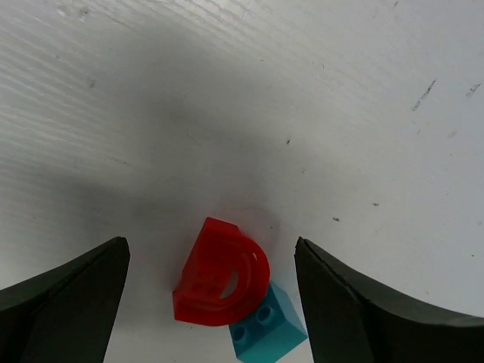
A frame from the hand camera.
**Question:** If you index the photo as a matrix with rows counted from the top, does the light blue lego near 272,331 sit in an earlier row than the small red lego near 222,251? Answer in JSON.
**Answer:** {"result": "no"}

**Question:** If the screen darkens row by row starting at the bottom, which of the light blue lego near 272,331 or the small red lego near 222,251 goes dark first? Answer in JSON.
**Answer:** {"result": "the light blue lego"}

